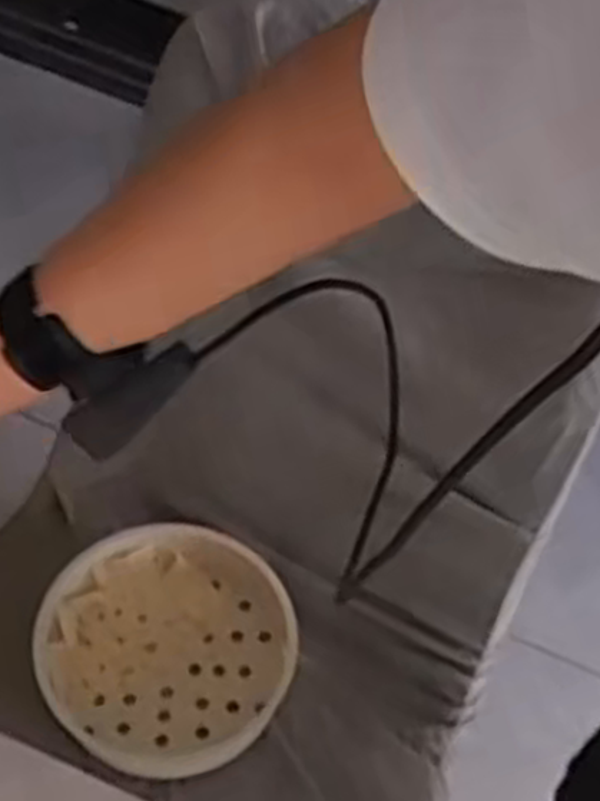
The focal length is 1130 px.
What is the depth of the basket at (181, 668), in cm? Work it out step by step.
Edges: (31, 651), (299, 651)
Physical size: about 21.7 cm
Apparent size = 299 - 31 = 268 px
Distance from the camera = focal length * physical size / apparent size = 1130 * 21.7 / 268 = 91.5 cm
